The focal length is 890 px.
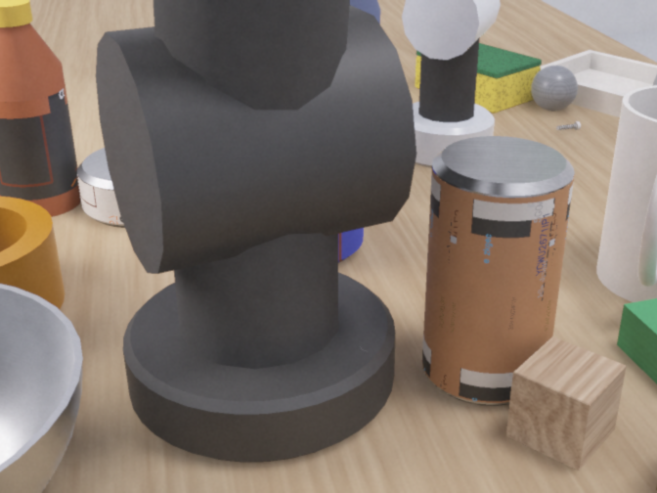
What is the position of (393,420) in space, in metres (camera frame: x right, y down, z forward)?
(0.032, 0.085, 0.434)

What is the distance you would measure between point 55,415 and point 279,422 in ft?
0.333

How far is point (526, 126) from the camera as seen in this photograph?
0.795 meters

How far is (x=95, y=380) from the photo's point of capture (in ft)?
1.527

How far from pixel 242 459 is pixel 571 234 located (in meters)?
0.309

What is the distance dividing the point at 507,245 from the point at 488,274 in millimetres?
17

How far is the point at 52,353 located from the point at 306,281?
119 millimetres

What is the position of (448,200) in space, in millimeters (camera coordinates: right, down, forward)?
(54, -21, 401)

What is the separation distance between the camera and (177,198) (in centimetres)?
34.2

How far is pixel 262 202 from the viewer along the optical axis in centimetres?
36.1

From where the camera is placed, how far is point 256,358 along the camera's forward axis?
0.411m

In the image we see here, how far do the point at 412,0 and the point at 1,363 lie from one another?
15.78 inches

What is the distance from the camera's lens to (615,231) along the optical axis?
52.6cm

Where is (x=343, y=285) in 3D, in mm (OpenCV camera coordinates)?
(8, 21, 481)

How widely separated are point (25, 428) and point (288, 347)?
124mm

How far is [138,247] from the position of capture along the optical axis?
1.318 feet

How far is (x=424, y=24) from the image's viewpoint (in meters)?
0.665

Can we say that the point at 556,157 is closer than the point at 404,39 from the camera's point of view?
Yes

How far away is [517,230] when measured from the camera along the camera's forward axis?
1.285 feet
